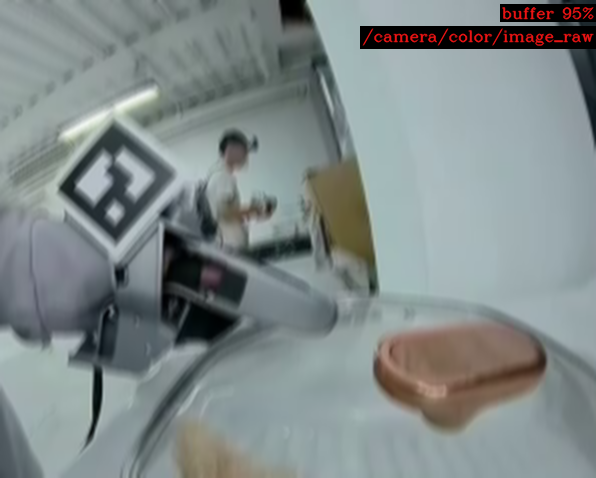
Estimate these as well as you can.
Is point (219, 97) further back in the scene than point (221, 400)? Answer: yes
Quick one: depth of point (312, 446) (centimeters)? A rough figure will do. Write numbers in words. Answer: eighteen centimetres
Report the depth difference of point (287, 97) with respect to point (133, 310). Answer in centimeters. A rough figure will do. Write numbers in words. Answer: three hundred sixty-five centimetres
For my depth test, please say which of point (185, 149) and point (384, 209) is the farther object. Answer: point (185, 149)
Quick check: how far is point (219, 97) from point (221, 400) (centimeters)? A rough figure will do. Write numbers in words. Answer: four hundred two centimetres
